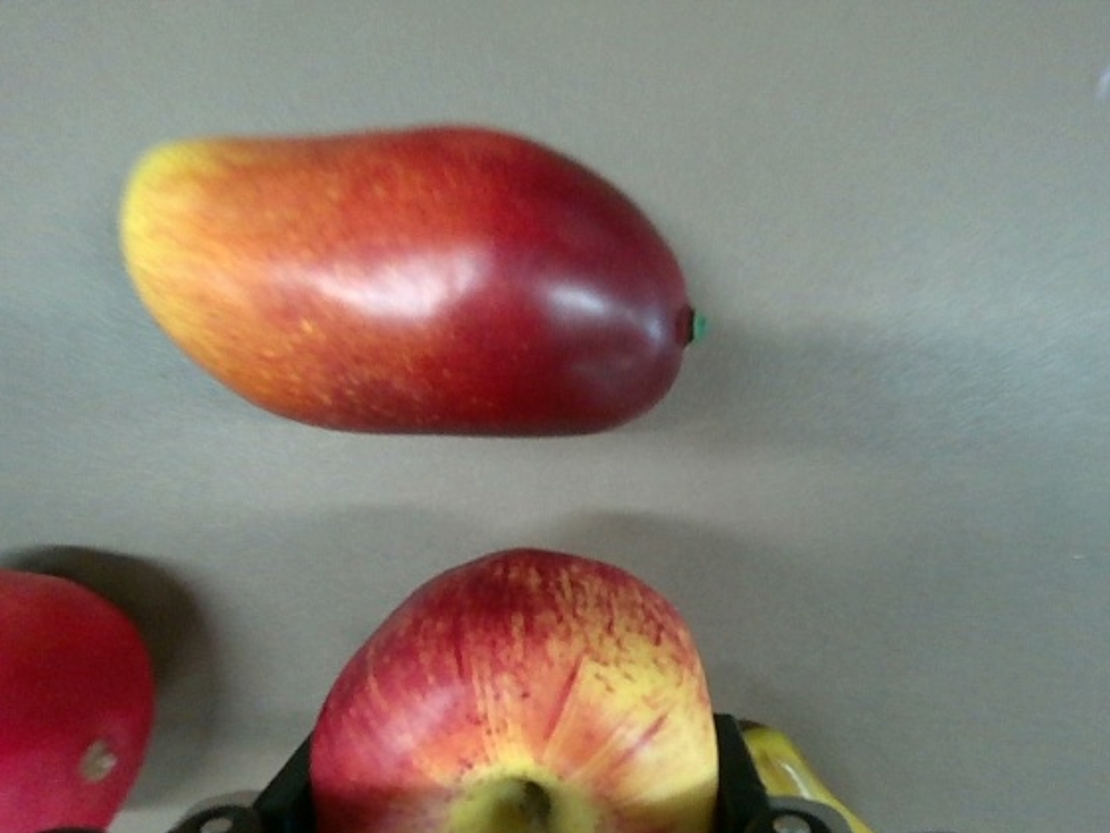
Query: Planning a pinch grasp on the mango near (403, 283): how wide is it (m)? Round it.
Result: 0.06 m
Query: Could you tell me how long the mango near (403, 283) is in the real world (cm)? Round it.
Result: 11 cm
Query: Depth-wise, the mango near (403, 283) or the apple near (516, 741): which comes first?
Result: The apple
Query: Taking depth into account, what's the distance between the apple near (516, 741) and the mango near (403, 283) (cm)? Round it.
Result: 8 cm
